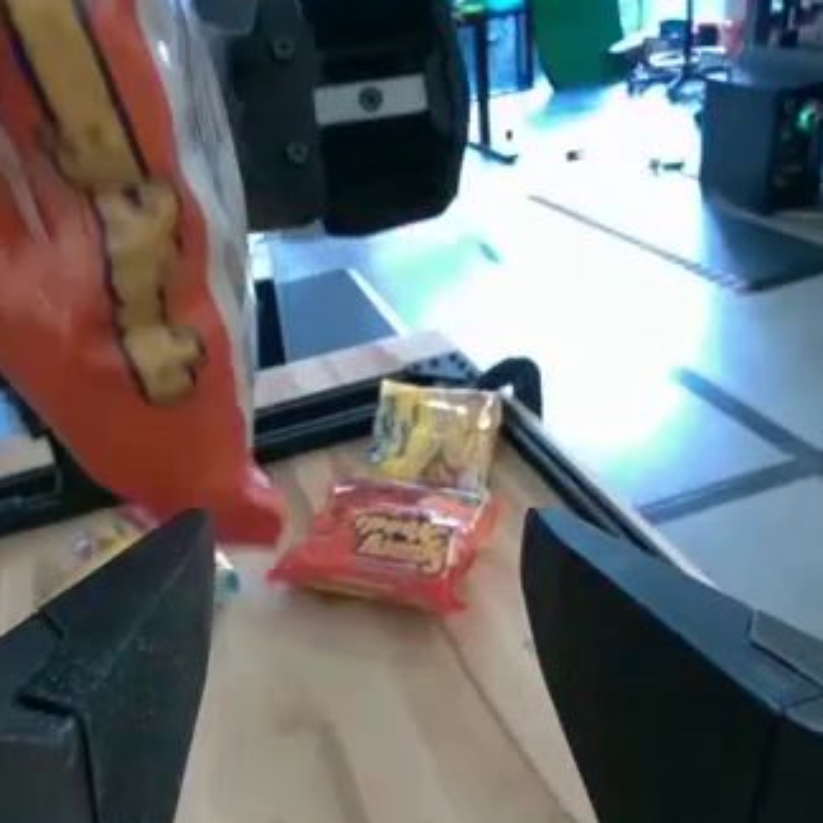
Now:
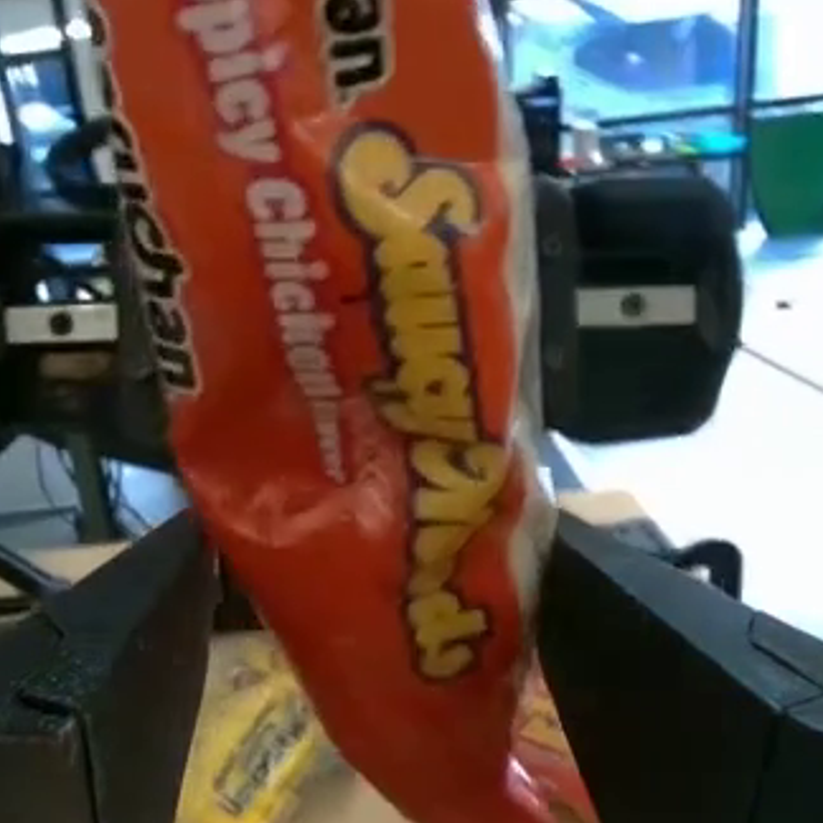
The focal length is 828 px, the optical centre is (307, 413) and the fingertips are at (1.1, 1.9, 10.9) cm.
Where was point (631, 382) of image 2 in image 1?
[376, 173]
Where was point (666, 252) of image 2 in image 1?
[396, 46]
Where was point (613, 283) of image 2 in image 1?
[350, 80]
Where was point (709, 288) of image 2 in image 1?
[435, 73]
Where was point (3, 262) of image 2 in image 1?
out of view
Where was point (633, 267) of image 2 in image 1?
[369, 65]
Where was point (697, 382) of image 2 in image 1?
[436, 166]
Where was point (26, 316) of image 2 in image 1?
out of view
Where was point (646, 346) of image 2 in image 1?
[386, 137]
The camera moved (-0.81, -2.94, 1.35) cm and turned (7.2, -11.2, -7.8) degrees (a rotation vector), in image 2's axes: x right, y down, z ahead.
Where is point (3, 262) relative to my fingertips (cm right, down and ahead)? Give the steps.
Match in image 1: out of view, so can't triangulate
Depth by eye ~ 21.2 cm
Right of the camera = (x - centre x) * depth / focal length = (3 - 307) * 21.2 / 828 = -7.8 cm
Down from the camera = (y - centre y) * depth / focal length = (262 - 413) * 21.2 / 828 = -3.9 cm
Offset = (right, down, depth) - fingertips = (-7.8, -3.9, 21.2) - (1.1, 1.9, 10.9) = (-8.9, -5.8, 10.3) cm
Between the fingers? no
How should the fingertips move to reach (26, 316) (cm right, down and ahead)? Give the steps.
Match in image 1: out of view, so can't triangulate
Depth by eye ~ 20.9 cm
Right of the camera = (x - centre x) * depth / focal length = (26 - 307) * 20.9 / 828 = -7.1 cm
Down from the camera = (y - centre y) * depth / focal length = (316 - 413) * 20.9 / 828 = -2.4 cm
Offset = (right, down, depth) - fingertips = (-7.1, -2.4, 20.9) - (1.1, 1.9, 10.9) = (-8.2, -4.3, 10.0) cm
Between the fingers? no
